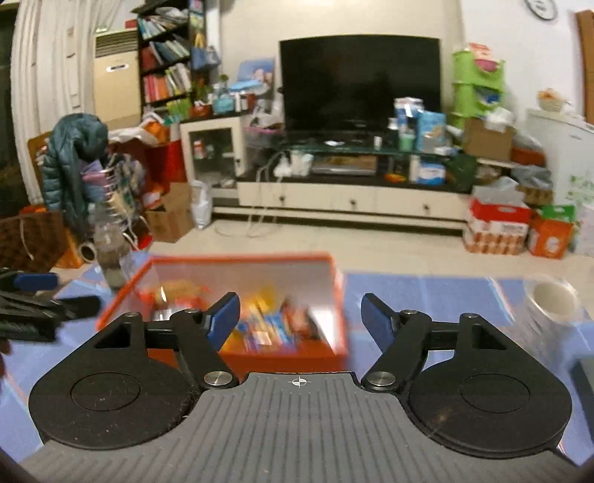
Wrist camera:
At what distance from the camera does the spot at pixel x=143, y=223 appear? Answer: 152 cm
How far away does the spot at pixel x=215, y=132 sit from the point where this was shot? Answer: 169 cm
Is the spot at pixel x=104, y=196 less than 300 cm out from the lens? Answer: Yes
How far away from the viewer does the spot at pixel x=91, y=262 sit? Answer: 130 cm
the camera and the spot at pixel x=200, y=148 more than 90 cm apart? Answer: Yes
